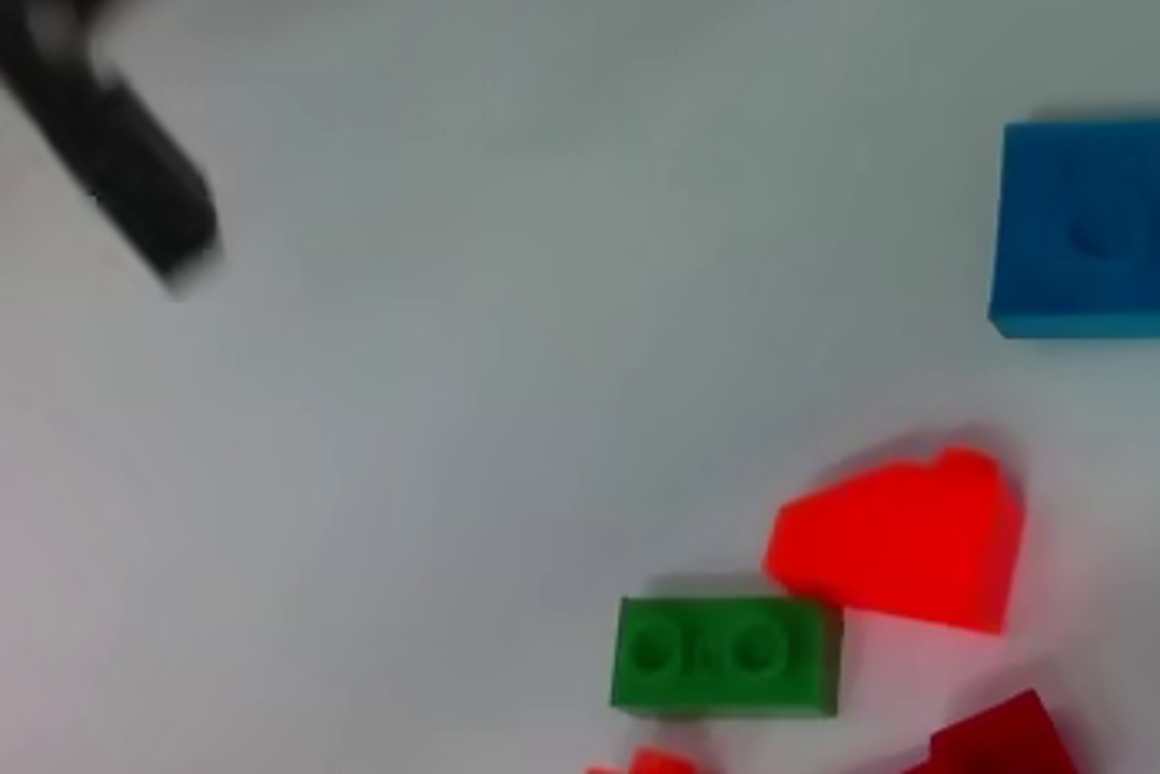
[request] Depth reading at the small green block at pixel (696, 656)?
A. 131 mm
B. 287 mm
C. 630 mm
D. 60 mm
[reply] B. 287 mm
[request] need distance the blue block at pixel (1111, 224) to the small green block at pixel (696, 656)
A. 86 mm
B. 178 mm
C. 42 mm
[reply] A. 86 mm
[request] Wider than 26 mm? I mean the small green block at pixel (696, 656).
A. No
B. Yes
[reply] A. No
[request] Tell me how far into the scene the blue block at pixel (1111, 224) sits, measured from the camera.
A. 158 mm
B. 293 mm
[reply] B. 293 mm
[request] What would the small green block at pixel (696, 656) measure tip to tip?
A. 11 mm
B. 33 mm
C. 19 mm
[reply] B. 33 mm
